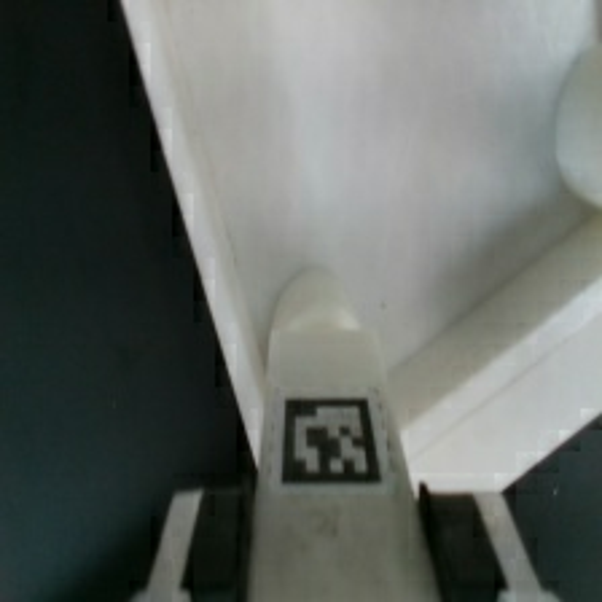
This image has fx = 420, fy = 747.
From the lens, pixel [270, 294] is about 15.7cm away.
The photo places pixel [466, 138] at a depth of 15.5cm.
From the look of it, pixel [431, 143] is 15.4cm from the camera.
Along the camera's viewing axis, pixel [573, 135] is 15.1cm out.
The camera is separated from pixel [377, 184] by 15.4cm.
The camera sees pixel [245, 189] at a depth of 15.0cm.
